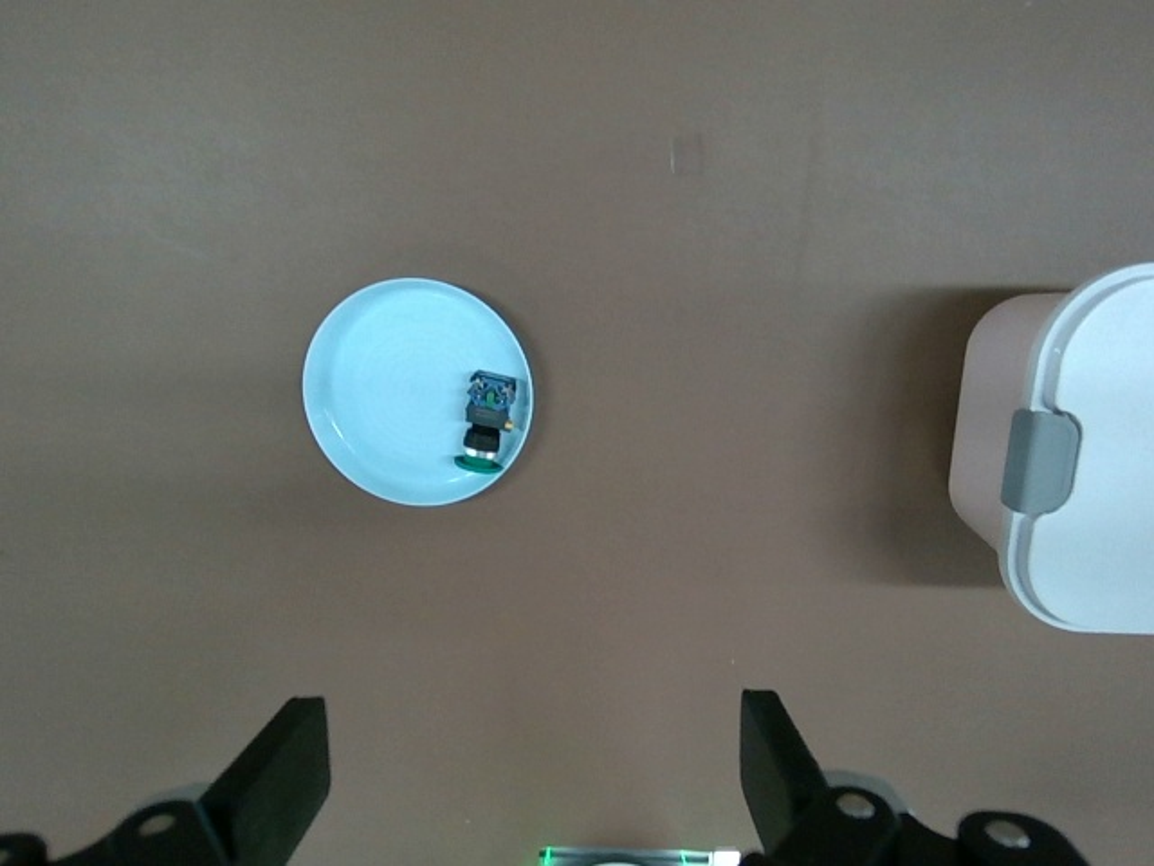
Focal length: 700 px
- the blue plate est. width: 7.3 in.
